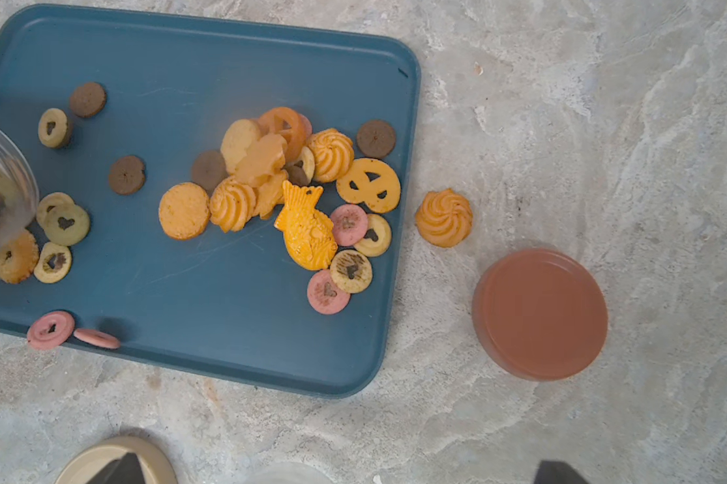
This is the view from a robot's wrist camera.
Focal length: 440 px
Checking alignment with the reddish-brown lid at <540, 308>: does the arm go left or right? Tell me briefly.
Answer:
To reach the reddish-brown lid at <540, 308>, the hand has to go right.
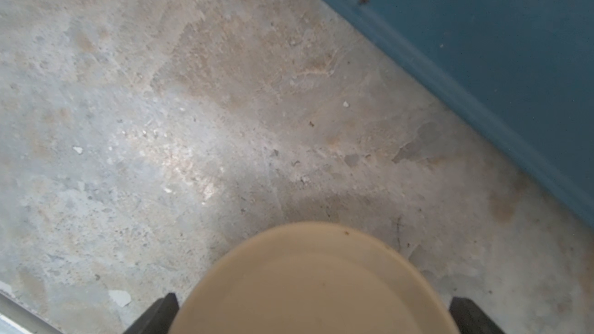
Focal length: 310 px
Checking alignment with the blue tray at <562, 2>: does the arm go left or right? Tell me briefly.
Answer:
To reach the blue tray at <562, 2>, the hand has to go right.
